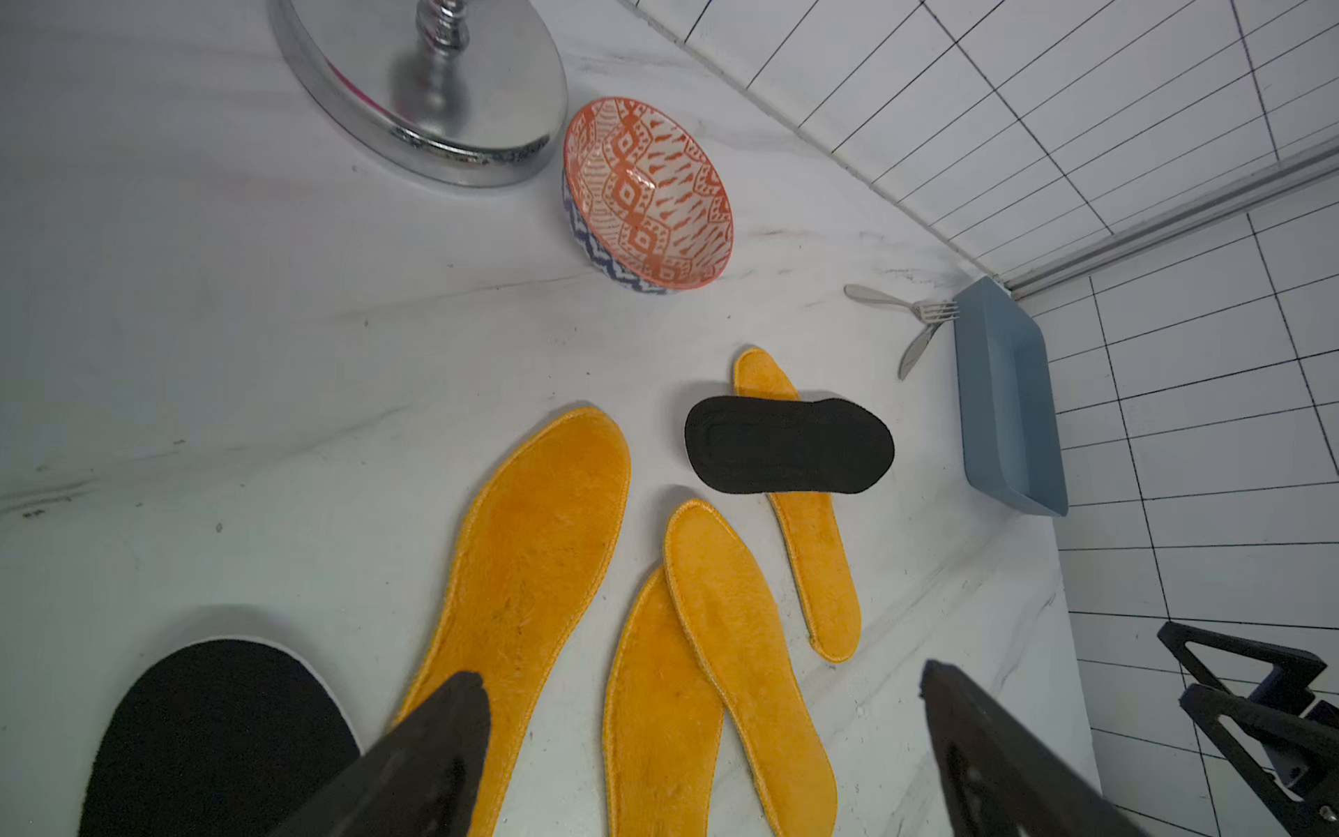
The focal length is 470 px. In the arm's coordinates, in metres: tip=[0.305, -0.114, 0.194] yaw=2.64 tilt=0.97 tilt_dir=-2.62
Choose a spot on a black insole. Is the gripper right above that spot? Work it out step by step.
Black insole: at (764, 446)
Where the gripper would land: (479, 626)
Gap right in the picture: about 0.187 m
Gap up in the picture: about 0.109 m
Picture right, in the arm's axes = (cos(yaw), sin(yaw)) = (cos(2.64), sin(2.64)) = (-0.877, 0.481)
Picture up, in the arm's axes = (-sin(yaw), cos(yaw)) = (-0.481, -0.877)
Move = gap right * picture right + gap up * picture up = 0.187 * (-0.877, 0.481) + 0.109 * (-0.481, -0.877) = (-0.216, -0.006) m
Goal = tip + move = (0.305, -0.114) + (-0.216, -0.006) = (0.089, -0.120) m
Length of the move = sqrt((-0.216)^2 + (-0.006)^2) = 0.216 m
Lined up (within 0.02 m)? 0.216 >= 0.02, so no
